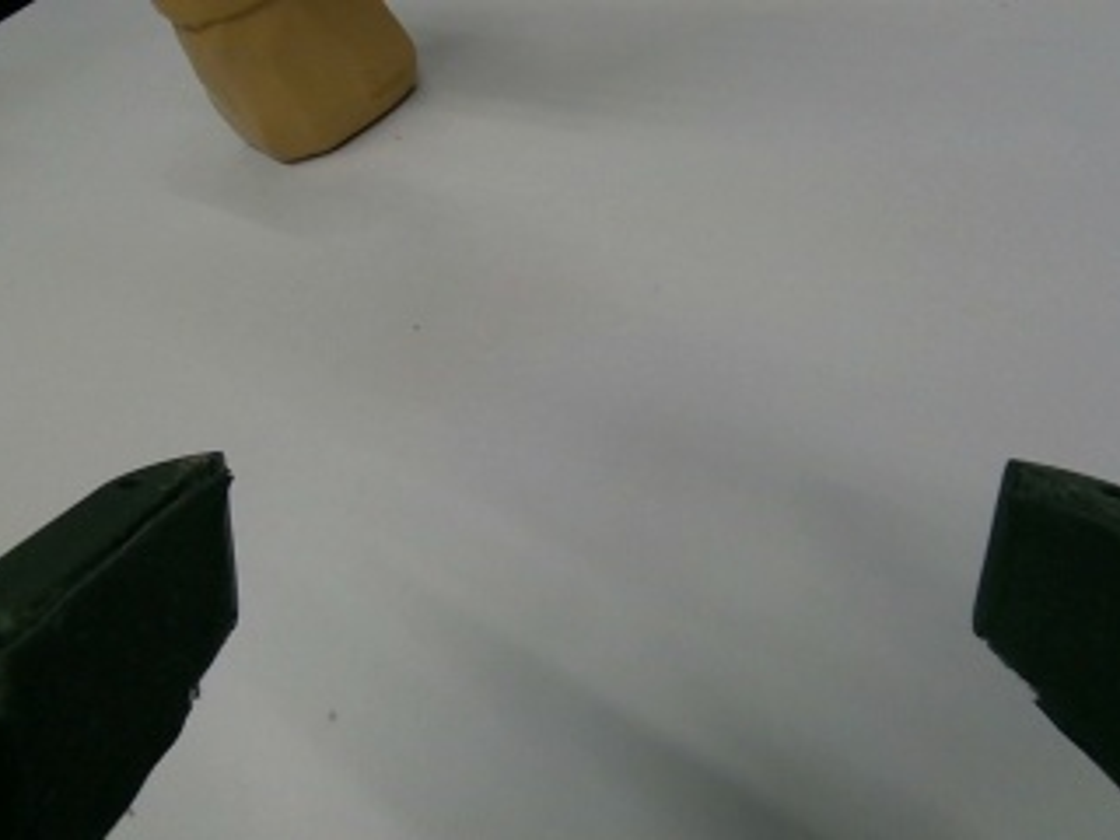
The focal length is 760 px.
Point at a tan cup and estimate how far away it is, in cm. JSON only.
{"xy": [302, 61], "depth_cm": 27.5}
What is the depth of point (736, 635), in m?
0.143
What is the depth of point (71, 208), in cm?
33.5
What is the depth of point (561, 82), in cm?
29.2
